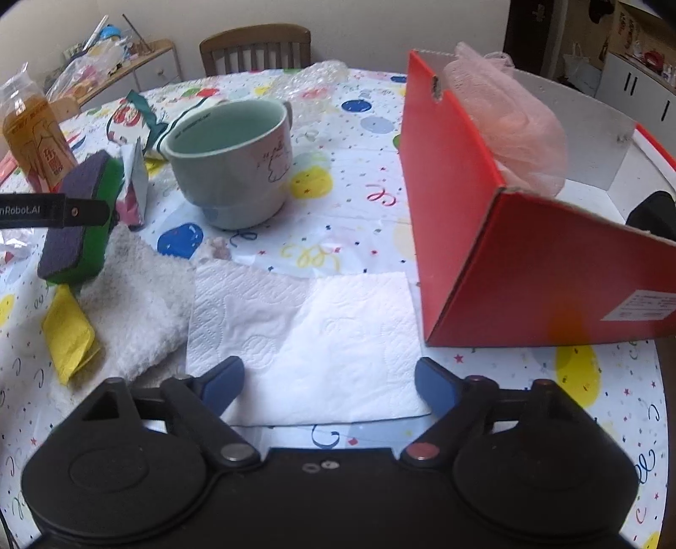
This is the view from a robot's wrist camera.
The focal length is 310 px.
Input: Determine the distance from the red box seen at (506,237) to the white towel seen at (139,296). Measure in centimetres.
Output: Roughly 20.0 cm
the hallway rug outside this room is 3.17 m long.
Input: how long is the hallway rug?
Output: 3.17 m
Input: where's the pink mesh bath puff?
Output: it's in the open red box.
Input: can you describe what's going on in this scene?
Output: a black gripper with blue-grey tips is reaching over a table with a colorful, spotted tablecloth. there's a white paper napkin in front of it, with a mug, a sponge, a cloth and an open red box around it. a wooden chair and some cabinets are in the background.
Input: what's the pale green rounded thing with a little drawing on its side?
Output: a mug
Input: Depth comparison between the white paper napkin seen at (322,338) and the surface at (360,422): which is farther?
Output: The white paper napkin seen at (322,338)
